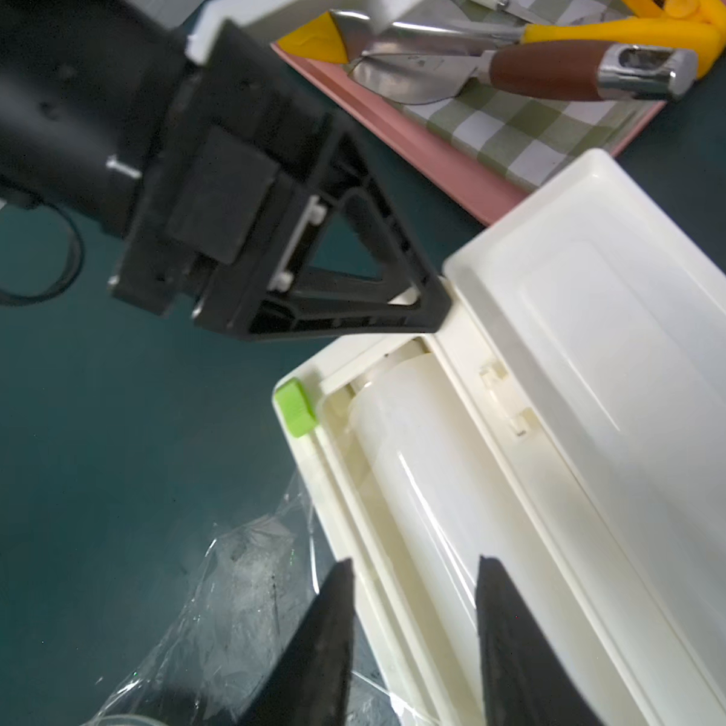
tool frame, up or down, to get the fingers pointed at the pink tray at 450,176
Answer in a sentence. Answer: For pointing at the pink tray at 450,176, the required vertical shift in the gripper frame is up.
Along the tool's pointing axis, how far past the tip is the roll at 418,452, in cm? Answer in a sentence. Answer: Along the tool axis, the roll at 418,452 sits beyond the tool tip by 7.7 centimeters.
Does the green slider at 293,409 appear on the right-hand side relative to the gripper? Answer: No
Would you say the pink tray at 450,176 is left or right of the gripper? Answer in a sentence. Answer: Compared with the jaws, the pink tray at 450,176 is off to the right.
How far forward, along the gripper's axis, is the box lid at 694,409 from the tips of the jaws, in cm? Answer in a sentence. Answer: For the fingertips to be even with the box lid at 694,409, the arm must advance 6.1 centimeters.
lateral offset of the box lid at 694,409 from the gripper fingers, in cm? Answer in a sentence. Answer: Measured sideways from the fingers, the position of the box lid at 694,409 is 10.0 centimeters right.
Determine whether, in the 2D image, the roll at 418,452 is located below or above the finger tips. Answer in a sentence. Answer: The roll at 418,452 appears above the finger tips in the 2D image.
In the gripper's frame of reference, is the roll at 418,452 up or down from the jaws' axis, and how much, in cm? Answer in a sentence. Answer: The gripper's vertical error to the roll at 418,452, expressed in its own frame, is 2.3 centimeters down.
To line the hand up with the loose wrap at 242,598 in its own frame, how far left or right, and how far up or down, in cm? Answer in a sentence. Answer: The alignment correction needed for the loose wrap at 242,598 in gripper coordinates is 9.9 centimeters left and 14.1 centimeters down.
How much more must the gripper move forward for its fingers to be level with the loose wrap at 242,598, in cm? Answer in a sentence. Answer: The forward distance from the fingertips along the gripper's pointing direction to the loose wrap at 242,598 is 9.7 centimeters.
